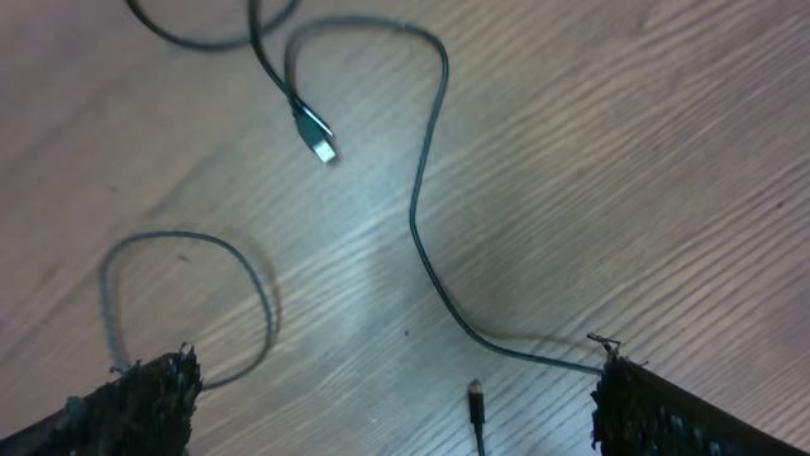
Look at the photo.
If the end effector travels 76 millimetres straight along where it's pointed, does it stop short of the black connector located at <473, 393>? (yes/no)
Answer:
Yes.
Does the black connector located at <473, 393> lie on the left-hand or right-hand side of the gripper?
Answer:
Right.
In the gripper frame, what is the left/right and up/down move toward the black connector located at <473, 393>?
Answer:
Right: 58 millimetres; down: 191 millimetres.
